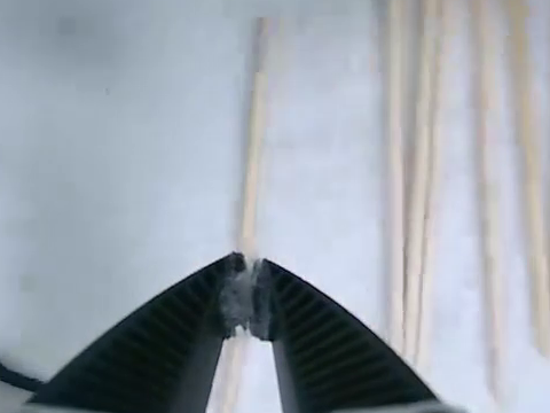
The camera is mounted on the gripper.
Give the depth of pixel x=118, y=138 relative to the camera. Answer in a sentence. The estimated depth of pixel x=118, y=138 from the camera is 20.7 centimetres.
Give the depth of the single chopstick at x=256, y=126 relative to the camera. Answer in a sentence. The estimated depth of the single chopstick at x=256, y=126 from the camera is 20.3 centimetres.
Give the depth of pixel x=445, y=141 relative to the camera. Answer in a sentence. The estimated depth of pixel x=445, y=141 from the camera is 20.5 centimetres.
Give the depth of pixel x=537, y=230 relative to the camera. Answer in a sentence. The estimated depth of pixel x=537, y=230 from the camera is 21.8 centimetres.
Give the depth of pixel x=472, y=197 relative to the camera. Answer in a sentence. The estimated depth of pixel x=472, y=197 from the camera is 21.3 centimetres.
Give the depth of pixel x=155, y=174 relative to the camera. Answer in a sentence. The estimated depth of pixel x=155, y=174 from the camera is 21.3 centimetres.
